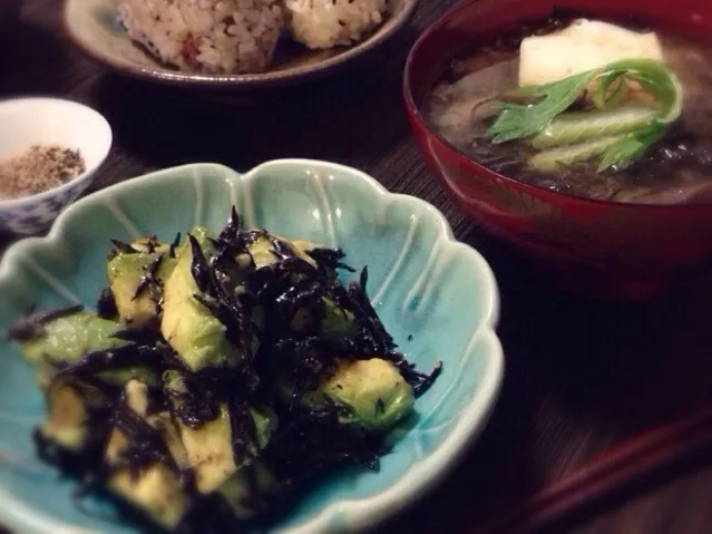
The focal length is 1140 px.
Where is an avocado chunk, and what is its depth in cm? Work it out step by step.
Pixel: (194, 314)
Opposite edges: (181, 245), (204, 367)
Size in pixels = √((204 − 181)² + (367 − 245)²) = 124 px
Physical size ≈ 3.4 cm
Distance from the camera = focal length × physical size / size in pixels = 1140 × 3.4 / 124 = 31.3 cm
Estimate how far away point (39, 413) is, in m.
0.33
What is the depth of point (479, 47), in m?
0.41
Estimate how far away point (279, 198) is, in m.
0.39
